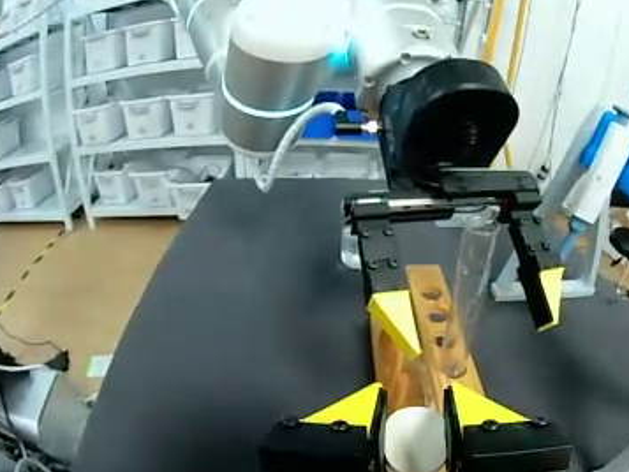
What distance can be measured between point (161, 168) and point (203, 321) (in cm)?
201.0

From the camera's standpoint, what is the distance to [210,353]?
0.382 metres

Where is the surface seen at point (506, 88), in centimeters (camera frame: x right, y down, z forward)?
(10.2, -8.5, 17.7)

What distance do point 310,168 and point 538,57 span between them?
5.539 feet

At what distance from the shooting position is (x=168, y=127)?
199.9cm

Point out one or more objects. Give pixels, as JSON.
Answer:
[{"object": "white stopper", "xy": [414, 442]}]

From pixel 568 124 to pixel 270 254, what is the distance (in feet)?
8.603

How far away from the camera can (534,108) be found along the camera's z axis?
2137mm

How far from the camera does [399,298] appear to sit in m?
0.192

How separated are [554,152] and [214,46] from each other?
2.696 m

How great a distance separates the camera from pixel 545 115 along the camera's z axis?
2.149 metres

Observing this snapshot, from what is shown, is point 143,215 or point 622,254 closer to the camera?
point 622,254

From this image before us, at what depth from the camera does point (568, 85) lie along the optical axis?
2028mm

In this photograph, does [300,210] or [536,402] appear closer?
[536,402]

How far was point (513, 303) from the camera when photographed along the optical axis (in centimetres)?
42.9

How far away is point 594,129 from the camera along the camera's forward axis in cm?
30.6

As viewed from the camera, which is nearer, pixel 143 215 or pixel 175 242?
pixel 175 242

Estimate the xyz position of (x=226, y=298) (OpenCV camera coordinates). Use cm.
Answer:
(-11.5, 7.6, 46.1)
